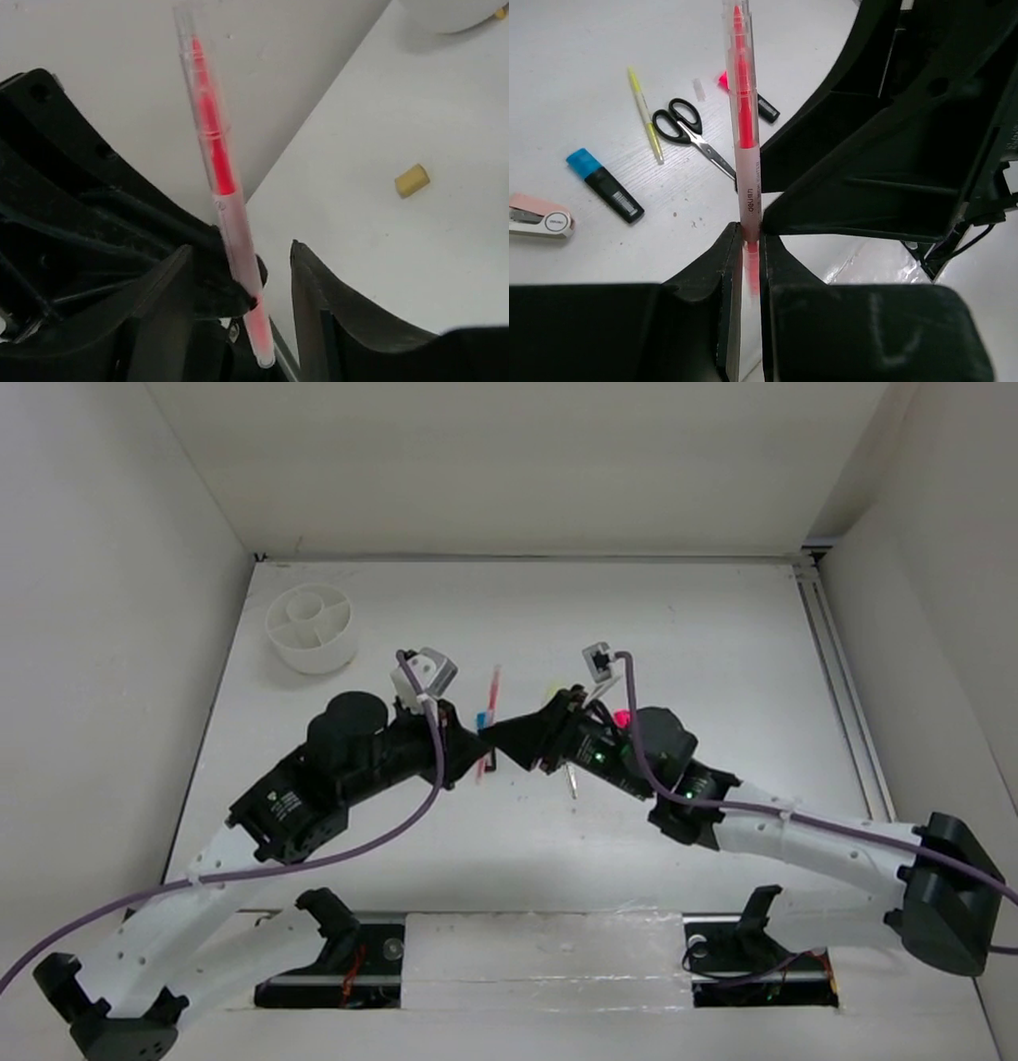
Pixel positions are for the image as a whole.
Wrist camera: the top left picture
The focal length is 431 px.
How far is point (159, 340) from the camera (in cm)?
9.3
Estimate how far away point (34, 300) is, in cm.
17.4
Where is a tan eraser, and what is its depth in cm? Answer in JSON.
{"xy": [410, 179], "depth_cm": 45.8}
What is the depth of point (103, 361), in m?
0.061
